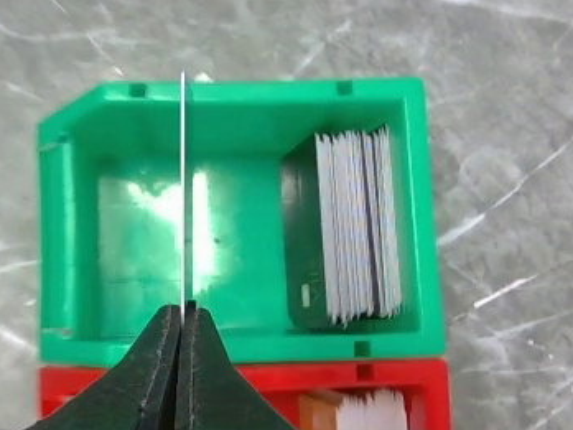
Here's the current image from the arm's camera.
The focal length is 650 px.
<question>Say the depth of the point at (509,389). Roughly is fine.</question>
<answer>It's roughly 0.36 meters from the lens.</answer>
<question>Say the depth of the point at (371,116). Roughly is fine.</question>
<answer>It's roughly 0.30 meters from the lens.</answer>
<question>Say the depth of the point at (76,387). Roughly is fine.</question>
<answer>It's roughly 0.27 meters from the lens.</answer>
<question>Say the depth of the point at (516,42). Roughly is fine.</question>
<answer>It's roughly 0.39 meters from the lens.</answer>
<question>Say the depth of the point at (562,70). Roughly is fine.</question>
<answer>It's roughly 0.39 meters from the lens.</answer>
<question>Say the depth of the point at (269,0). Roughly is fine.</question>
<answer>It's roughly 0.38 meters from the lens.</answer>
